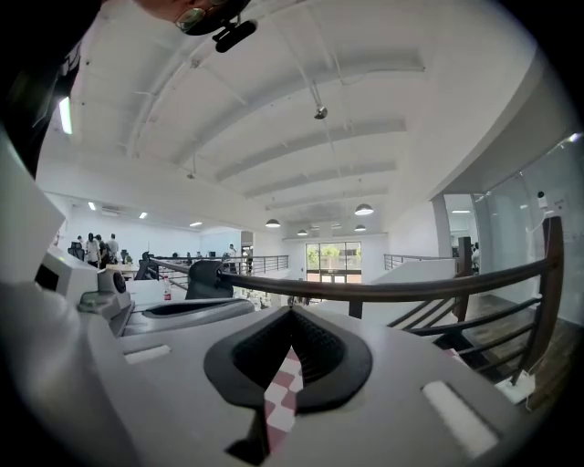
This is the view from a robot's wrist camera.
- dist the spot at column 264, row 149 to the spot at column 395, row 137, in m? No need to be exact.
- Roughly 3.06 meters
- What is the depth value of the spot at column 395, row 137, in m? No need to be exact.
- Roughly 2.24 meters
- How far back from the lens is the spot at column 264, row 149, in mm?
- Roughly 2974 millimeters
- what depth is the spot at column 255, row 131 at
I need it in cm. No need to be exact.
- Roughly 242 centimeters
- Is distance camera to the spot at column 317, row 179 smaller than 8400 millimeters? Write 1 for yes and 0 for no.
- 1
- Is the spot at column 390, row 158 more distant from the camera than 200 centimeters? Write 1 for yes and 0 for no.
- 1
